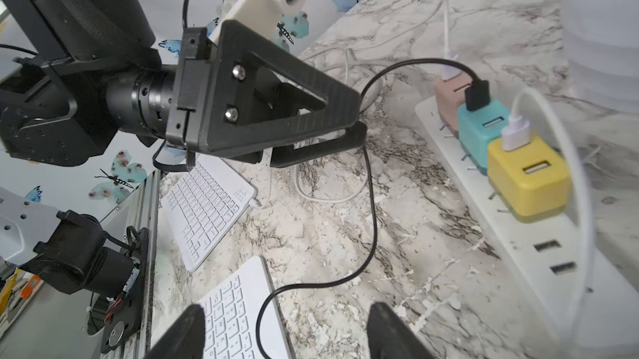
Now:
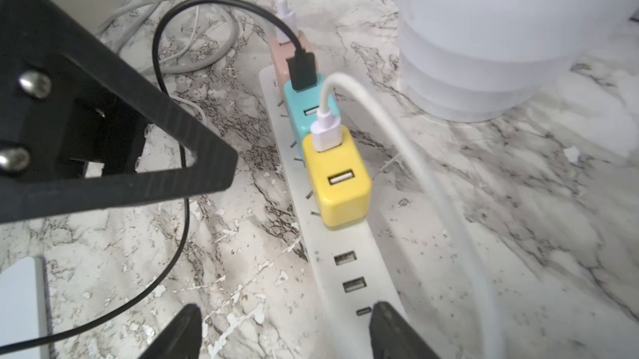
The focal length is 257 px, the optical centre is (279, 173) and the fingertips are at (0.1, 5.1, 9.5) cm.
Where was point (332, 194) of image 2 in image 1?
[530, 180]
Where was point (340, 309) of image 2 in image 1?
[554, 290]
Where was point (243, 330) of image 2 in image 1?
[441, 313]
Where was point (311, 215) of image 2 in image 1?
[498, 212]
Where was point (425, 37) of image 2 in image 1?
[603, 43]
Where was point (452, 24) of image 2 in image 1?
[637, 25]
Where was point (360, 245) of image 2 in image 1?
[563, 235]
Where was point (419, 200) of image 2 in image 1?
[631, 197]
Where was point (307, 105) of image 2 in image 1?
[486, 119]
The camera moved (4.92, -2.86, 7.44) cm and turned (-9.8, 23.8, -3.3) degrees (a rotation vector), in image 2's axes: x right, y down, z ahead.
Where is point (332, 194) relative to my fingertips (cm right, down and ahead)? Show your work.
Same point in image 1: (530, 180)
Lens distortion: small
Corrected for the turn = (530, 180) rotated by (9.8, -23.8, 3.3) degrees = (376, 147)
Shift in y = 147 - 194 = -47 px
Pixels from centre = 147 - 173 = -26 px
Depth = (focal length * move down - pixels from centre * move ahead) / shift = (257 * (-2.86) - (-26) * 7.44) / (-47) = (-735.02 - (-193.44)) / (-47) = -541.58 / (-47) = 11.5 cm
Right of the camera = (x - centre x) * depth / focal length = (332 - 279) * 11.5 / 257 = 2.4 cm
Down from the camera = (y - centre y) * depth / focal length = (194 - 173) * 11.5 / 257 = 0.9 cm
Offset = (right, down, depth) - fingertips = (2.4, 0.9, 11.5) - (0.1, 5.1, 9.5) = (2.3, -4.2, 2.0) cm
Between the fingers? no
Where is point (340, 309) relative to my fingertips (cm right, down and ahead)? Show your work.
Same point in image 1: (554, 290)
Lens distortion: small
Corrected for the turn = (554, 290) rotated by (9.8, -23.8, 3.3) degrees = (378, 227)
Shift in y = 227 - 309 = -82 px
Pixels from centre = 227 - 173 = 54 px
Depth = (focal length * move down - pixels from centre * move ahead) / shift = (257 * (-2.86) - 54 * 7.44) / (-82) = (-735.02 - 401.76) / (-82) = -1136.78 / (-82) = 13.9 cm
Right of the camera: about 3.3 cm
Down from the camera: about 6.9 cm
Offset = (right, down, depth) - fingertips = (3.3, 6.9, 13.9) - (0.1, 5.1, 9.5) = (3.2, 1.8, 4.4) cm
Between the fingers? no
